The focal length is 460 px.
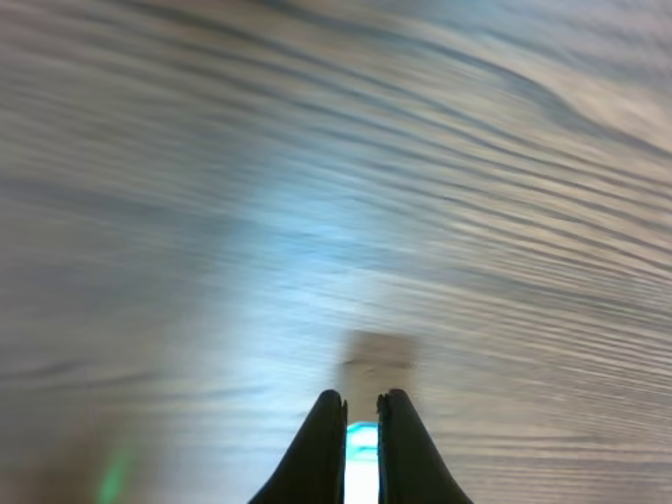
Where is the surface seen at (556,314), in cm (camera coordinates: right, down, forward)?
(8.7, 2.5, 17.5)

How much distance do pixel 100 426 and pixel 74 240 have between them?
120 millimetres

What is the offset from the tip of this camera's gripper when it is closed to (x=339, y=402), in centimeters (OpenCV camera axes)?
(-0.3, -0.5, -0.8)

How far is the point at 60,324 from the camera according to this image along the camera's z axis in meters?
0.181

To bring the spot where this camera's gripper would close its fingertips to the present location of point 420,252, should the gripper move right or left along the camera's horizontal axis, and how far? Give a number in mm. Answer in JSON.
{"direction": "right", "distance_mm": 26}

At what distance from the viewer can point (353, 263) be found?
160mm

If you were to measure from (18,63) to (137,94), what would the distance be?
0.096ft

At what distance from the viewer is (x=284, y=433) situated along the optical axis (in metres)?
0.231

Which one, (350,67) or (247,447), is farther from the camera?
(247,447)

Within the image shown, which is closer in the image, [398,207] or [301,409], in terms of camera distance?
[398,207]

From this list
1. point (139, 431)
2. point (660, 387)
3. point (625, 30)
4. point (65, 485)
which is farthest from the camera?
point (65, 485)

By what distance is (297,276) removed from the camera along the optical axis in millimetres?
164

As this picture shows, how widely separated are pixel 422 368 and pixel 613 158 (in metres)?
0.112

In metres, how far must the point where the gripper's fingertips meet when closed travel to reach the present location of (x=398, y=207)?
0.071

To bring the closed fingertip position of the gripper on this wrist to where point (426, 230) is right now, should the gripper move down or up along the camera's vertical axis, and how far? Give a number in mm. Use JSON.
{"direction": "up", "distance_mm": 41}

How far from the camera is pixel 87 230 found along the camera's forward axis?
0.153 metres

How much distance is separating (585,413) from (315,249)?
166mm

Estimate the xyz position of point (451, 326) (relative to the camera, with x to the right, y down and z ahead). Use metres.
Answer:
(0.046, 0.030, 0.180)

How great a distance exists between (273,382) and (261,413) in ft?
0.086

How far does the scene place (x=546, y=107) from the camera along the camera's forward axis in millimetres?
123

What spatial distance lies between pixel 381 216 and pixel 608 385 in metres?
0.145

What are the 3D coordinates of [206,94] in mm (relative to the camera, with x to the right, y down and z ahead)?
(-35, -42, 123)

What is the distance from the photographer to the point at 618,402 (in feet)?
0.697

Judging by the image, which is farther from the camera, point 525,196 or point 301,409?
point 301,409

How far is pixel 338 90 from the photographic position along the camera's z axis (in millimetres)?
122

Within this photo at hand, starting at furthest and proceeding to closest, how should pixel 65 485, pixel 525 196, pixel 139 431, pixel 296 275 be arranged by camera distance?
pixel 65 485
pixel 139 431
pixel 296 275
pixel 525 196

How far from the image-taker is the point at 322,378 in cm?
20.2
